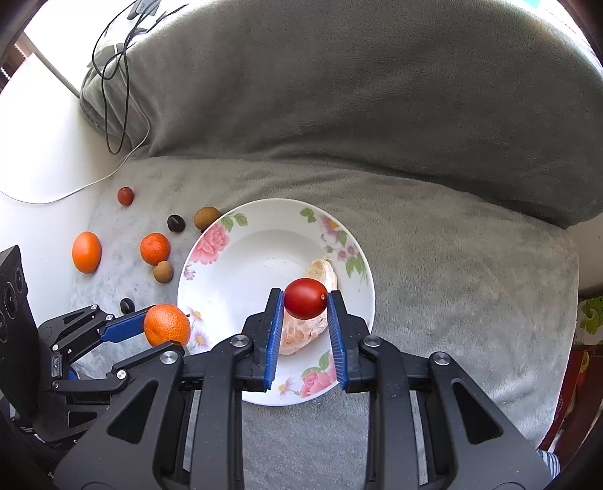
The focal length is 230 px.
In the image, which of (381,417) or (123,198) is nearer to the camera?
(381,417)

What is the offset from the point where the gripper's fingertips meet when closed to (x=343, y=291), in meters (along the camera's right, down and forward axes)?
(0.031, 0.006, 0.050)

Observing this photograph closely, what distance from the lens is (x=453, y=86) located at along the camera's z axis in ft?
0.361

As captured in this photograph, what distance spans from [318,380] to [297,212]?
0.140 m

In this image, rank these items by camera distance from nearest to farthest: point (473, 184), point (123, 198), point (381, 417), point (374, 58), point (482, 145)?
1. point (381, 417)
2. point (374, 58)
3. point (482, 145)
4. point (473, 184)
5. point (123, 198)

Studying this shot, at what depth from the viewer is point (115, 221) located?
0.315 m

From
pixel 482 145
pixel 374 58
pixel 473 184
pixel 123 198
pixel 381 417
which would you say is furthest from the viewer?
pixel 123 198

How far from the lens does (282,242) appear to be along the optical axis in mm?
213

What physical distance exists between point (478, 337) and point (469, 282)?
0.174ft

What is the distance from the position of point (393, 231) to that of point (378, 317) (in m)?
0.078

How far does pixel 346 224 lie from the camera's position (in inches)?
8.44

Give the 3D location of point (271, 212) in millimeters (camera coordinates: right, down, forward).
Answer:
(-29, -23, 209)

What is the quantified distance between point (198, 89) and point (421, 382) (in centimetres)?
28.8

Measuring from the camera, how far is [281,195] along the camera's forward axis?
239 mm

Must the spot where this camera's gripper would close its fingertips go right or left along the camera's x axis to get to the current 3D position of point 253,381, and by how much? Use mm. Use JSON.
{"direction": "left", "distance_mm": 17}

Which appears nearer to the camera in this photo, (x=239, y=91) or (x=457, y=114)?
(x=457, y=114)

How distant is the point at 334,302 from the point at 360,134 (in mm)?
166

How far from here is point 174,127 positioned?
0.870 ft

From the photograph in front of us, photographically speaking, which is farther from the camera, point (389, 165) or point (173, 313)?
point (389, 165)

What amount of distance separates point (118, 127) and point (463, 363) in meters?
0.626

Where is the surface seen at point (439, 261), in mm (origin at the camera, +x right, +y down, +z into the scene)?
(122, 21, 181)

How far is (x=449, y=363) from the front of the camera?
0.059 meters

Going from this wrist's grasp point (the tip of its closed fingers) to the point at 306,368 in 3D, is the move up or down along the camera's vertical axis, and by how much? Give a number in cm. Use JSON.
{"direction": "down", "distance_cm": 6.8}

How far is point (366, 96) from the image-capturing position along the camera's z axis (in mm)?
156

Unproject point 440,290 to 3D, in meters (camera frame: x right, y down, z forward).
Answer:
(0.119, 0.046, 0.174)

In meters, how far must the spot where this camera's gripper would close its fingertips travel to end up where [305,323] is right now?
0.046

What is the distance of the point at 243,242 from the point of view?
0.219m
